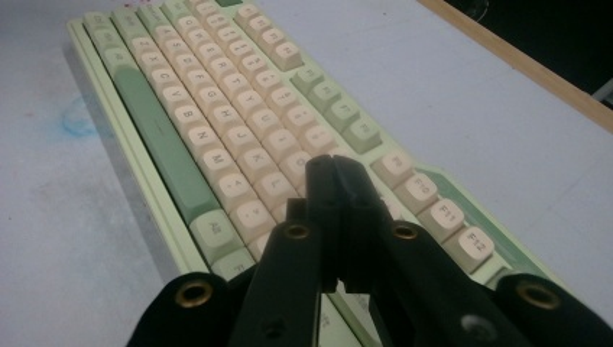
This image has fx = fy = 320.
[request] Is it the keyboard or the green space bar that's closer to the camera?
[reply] green space bar
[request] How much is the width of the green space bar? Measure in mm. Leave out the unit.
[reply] 17
